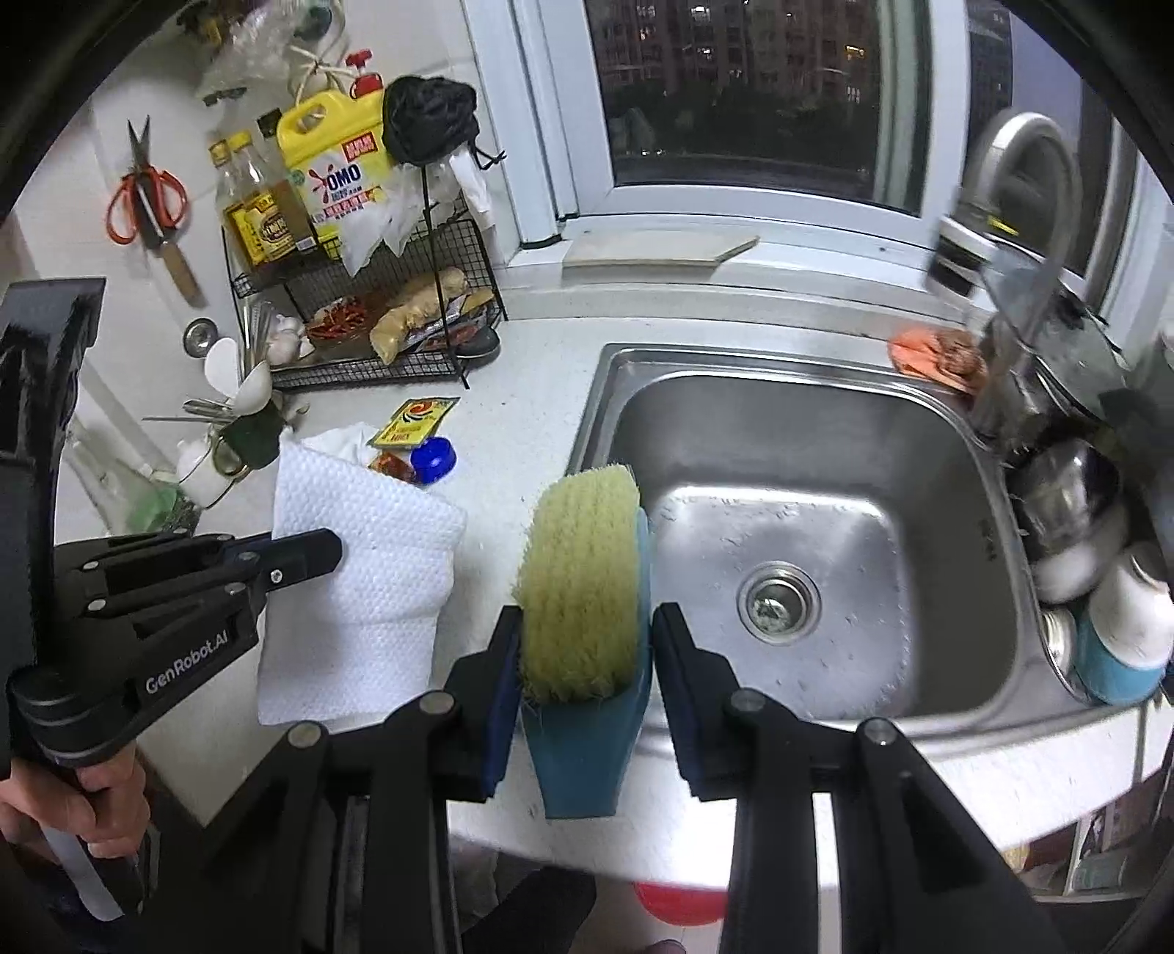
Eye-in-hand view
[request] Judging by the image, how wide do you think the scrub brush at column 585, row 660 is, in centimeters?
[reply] Around 2.9 cm.
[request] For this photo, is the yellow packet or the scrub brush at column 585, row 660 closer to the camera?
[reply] The scrub brush.
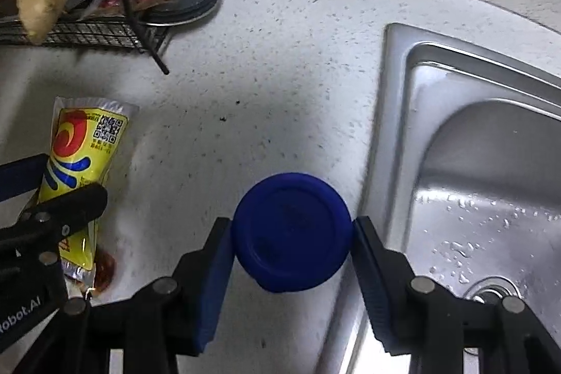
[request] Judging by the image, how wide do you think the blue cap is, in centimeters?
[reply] Around 4.1 cm.
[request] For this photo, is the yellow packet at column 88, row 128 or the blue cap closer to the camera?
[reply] The blue cap.
